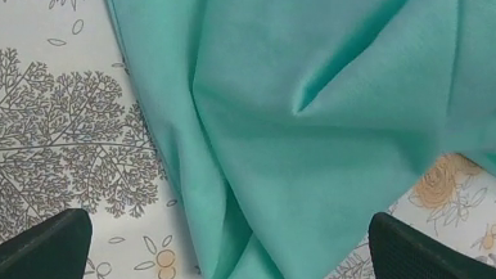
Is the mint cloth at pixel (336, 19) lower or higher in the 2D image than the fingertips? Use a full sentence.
In the 2D image, the mint cloth at pixel (336, 19) appears higher than the fingertips.

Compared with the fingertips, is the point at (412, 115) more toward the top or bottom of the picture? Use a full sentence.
The point at (412, 115) is closer to the top edge than the fingertips.

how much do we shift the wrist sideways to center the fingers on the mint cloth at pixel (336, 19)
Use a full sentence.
The arm's lateral step to align the jaws with the mint cloth is 4.6 centimetres to the right.

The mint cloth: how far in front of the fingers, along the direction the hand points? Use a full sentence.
The fingertips would draw even with the mint cloth after a forward move of 10.5 centimetres.

